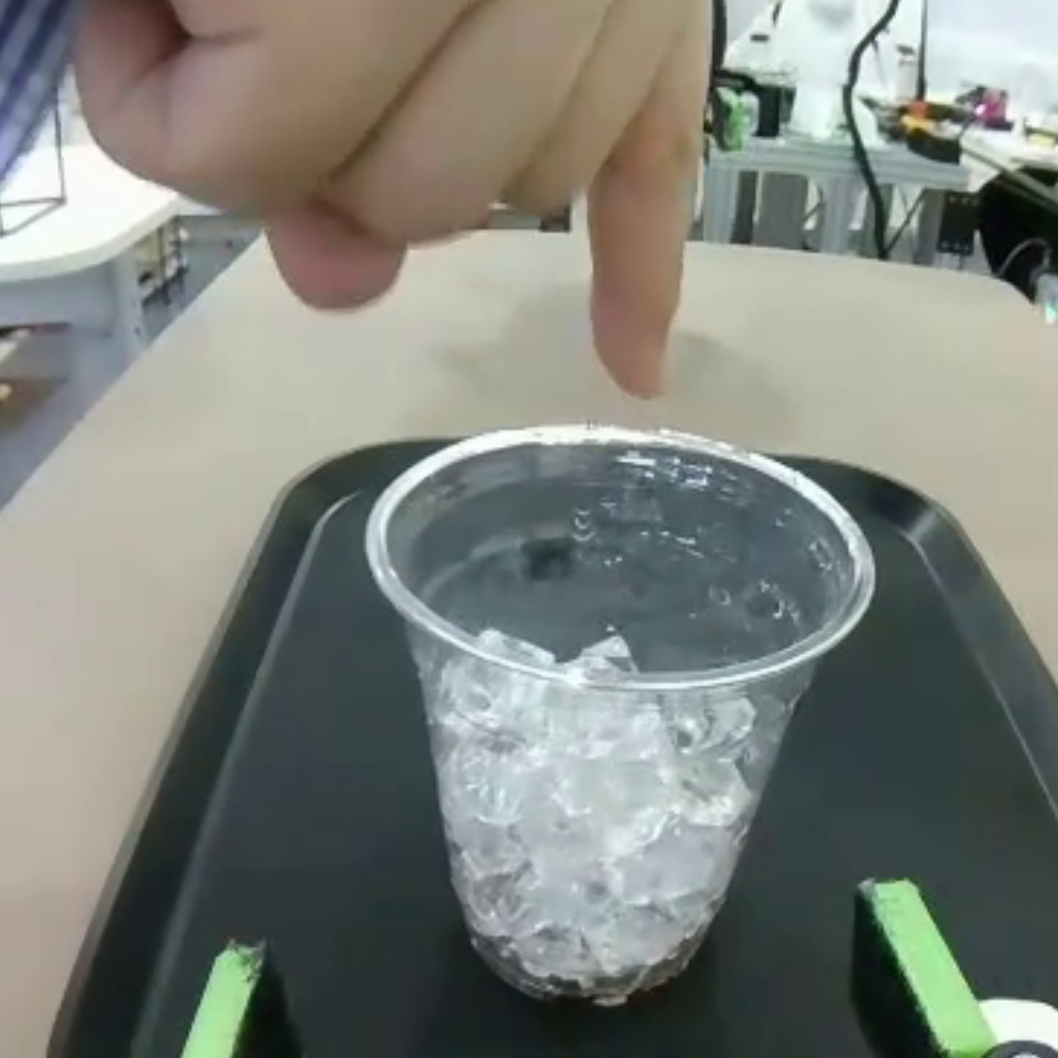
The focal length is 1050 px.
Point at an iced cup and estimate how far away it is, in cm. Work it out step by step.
Pixel: (620, 600)
Endpoints: (585, 427), (714, 916)
Size in the image = √((714 − 585)² + (916 − 427)²) = 506 px
Physical size ≈ 11.2 cm
Distance from the camera = focal length × physical size / size in the image = 1050 × 11.2 / 506 = 23.2 cm
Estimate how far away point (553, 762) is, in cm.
18.6
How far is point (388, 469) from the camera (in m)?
0.42
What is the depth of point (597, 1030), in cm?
23.1
